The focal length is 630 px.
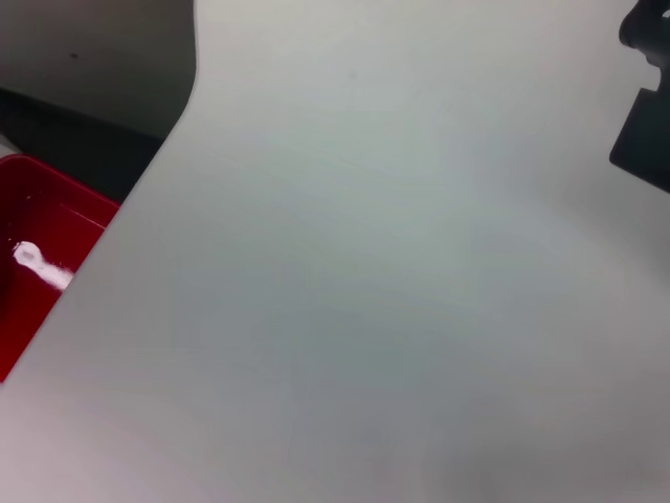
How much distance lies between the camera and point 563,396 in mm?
217

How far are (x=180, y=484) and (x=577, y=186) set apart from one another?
0.566 feet

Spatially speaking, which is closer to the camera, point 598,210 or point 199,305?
point 199,305

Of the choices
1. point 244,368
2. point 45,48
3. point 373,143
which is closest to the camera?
point 244,368

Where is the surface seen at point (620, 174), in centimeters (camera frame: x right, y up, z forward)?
(10.6, 3.0, 24.3)

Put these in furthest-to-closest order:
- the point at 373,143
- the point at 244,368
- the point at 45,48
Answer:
the point at 45,48
the point at 373,143
the point at 244,368

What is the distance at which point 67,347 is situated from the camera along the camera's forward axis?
0.644ft

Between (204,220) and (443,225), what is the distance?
0.274 ft

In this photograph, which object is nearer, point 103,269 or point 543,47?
point 103,269

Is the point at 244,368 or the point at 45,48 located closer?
the point at 244,368

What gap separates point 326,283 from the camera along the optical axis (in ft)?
0.704

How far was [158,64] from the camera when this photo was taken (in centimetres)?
73.7

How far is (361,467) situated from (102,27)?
2.132 feet

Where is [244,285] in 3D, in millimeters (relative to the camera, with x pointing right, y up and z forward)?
(-32, -10, 210)

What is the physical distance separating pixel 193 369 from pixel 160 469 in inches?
1.20

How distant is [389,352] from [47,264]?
56.9cm

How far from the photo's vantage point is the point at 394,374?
0.689 feet

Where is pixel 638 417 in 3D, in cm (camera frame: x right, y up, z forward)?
(10.1, -5.6, 21.9)

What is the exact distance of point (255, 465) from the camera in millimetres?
196

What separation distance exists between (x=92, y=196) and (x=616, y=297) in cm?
53.8

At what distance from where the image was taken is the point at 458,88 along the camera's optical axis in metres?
0.243

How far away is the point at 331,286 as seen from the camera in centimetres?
21.5

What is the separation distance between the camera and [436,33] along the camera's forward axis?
24.8cm
